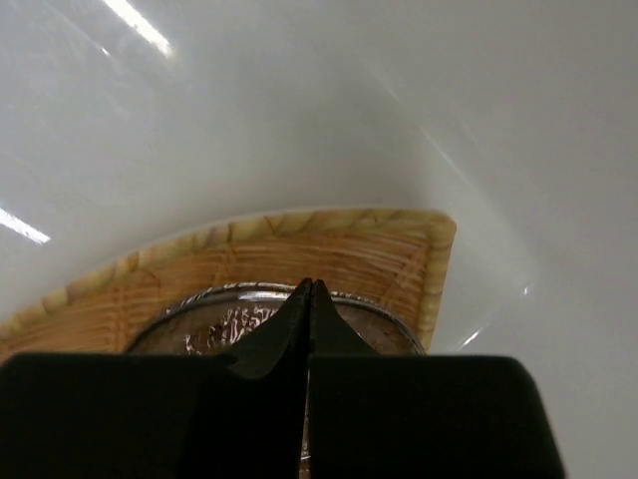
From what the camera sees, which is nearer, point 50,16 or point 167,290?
point 50,16

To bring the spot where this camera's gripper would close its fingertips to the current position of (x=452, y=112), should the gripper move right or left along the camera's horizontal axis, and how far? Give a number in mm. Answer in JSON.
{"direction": "right", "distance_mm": 65}

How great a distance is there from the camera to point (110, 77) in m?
0.15

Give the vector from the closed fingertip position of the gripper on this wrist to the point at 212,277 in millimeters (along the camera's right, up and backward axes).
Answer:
(-45, 1, -25)

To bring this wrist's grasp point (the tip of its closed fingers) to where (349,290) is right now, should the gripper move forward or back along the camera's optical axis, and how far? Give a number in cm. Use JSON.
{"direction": "forward", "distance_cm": 3.6}

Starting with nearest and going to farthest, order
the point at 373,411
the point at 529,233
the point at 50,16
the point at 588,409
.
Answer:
the point at 373,411
the point at 50,16
the point at 529,233
the point at 588,409

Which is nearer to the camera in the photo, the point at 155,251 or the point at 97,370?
the point at 97,370

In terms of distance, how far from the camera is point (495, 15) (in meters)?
0.17

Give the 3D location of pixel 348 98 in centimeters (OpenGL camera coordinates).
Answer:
(0.9, 6.0, -17.0)

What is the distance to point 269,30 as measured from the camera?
0.499 ft

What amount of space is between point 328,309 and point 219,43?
11.1 centimetres

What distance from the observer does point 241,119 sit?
0.537 ft

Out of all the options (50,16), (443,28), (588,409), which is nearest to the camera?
(50,16)

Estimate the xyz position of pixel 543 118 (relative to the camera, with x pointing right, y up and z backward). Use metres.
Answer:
(0.112, 0.062, -0.202)

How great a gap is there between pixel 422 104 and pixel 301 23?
0.209ft

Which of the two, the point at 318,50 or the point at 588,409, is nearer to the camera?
the point at 318,50

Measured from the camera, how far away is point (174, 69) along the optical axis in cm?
15.0

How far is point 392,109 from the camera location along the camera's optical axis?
174mm

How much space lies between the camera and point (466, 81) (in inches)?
7.14

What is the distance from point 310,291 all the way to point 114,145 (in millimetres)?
100

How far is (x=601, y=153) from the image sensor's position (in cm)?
22.4

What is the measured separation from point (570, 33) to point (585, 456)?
384mm

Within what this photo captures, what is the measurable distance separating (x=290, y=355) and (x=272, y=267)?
0.10m

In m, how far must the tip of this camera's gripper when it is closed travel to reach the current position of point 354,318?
0.04

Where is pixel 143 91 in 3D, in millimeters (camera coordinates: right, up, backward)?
(-72, 56, -150)

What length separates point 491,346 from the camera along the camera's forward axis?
27.2 cm

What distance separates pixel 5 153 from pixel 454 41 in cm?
18.9
